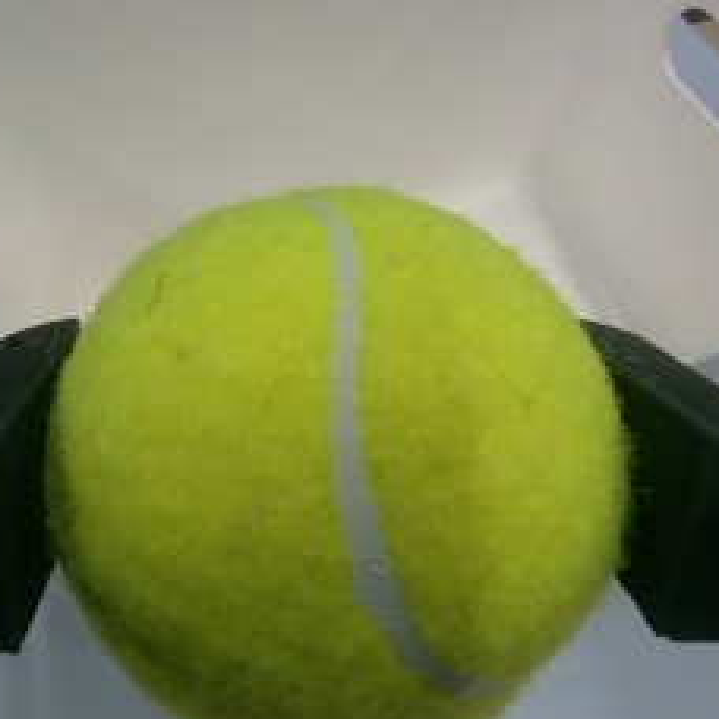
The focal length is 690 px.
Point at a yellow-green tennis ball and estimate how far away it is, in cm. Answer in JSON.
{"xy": [335, 458], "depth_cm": 6.5}
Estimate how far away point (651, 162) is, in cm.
26.3
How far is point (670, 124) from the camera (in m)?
0.250
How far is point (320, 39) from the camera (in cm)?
25.2
